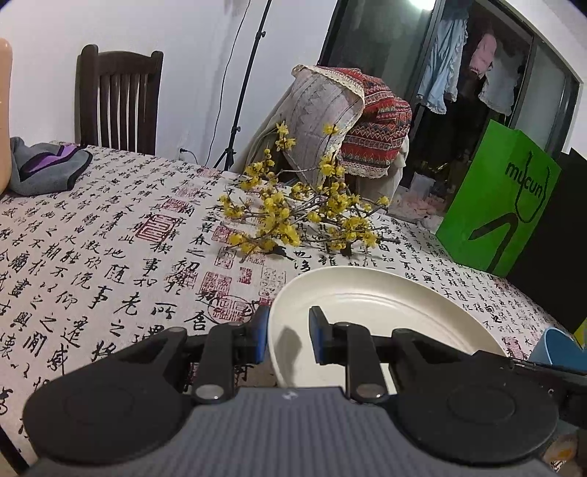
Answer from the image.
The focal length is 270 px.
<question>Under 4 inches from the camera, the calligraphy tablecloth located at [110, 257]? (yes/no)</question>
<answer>no</answer>
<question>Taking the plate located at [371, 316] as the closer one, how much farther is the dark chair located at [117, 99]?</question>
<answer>approximately 16.2 inches</answer>
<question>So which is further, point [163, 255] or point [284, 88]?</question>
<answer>point [284, 88]</answer>
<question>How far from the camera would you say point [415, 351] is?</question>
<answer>approximately 3.1 inches</answer>
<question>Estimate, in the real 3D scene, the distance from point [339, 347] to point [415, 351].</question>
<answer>approximately 1.2 inches</answer>
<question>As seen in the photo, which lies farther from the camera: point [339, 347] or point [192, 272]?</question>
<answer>point [192, 272]</answer>
